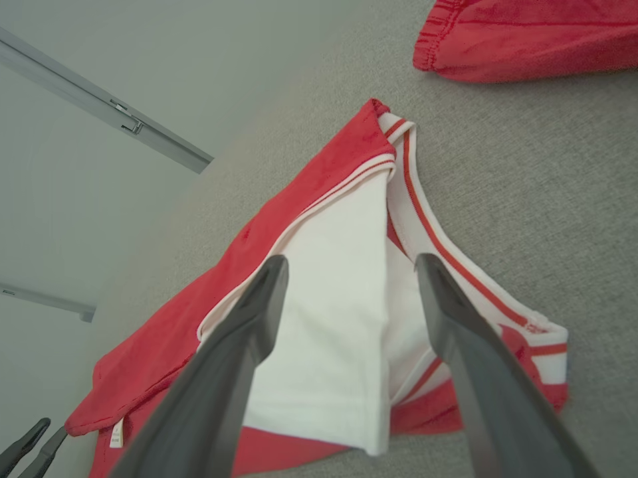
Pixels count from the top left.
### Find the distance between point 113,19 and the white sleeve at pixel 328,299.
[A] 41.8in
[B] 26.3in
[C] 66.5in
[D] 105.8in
B

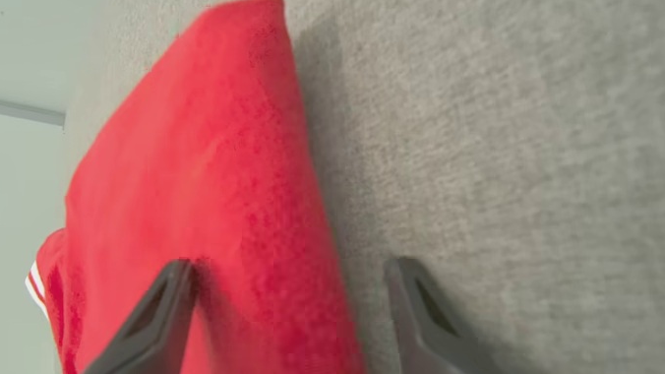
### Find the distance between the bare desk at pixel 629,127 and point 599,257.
0.8in

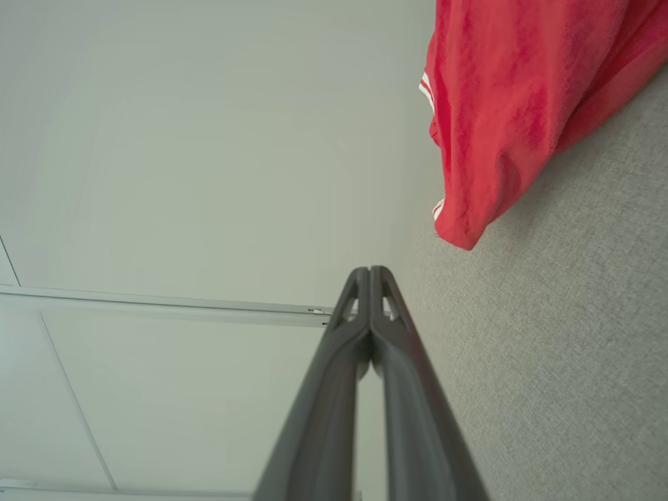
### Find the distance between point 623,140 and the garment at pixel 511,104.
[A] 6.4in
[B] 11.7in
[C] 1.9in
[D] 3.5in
C

